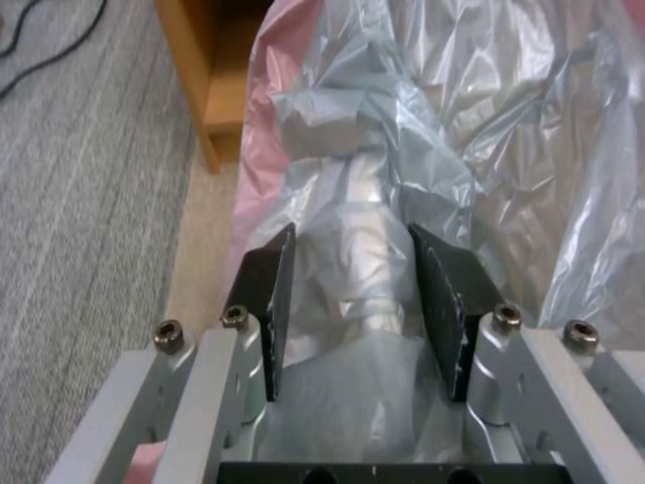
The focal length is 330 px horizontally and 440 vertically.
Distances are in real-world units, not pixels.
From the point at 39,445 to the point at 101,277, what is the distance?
0.480 feet

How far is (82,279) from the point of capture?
1.353 ft

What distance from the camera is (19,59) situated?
606mm

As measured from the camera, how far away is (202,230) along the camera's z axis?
0.44 meters

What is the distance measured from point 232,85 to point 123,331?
27.6 centimetres

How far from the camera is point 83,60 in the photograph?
0.60m

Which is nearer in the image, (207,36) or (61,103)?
(207,36)

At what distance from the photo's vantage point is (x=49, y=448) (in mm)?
333

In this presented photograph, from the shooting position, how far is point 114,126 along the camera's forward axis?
0.53 m

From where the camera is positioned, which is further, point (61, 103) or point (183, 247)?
point (61, 103)

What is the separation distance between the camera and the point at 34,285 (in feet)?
1.34

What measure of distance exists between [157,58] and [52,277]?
1.141 feet

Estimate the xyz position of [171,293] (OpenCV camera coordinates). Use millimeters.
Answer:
(-185, 48, 403)

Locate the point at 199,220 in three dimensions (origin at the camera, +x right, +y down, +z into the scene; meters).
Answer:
(-0.166, -0.022, 0.446)

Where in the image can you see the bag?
(416, 134)

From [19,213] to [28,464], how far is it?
27.0cm

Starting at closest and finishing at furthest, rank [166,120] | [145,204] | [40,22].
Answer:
[145,204]
[166,120]
[40,22]

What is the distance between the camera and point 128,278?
413 mm
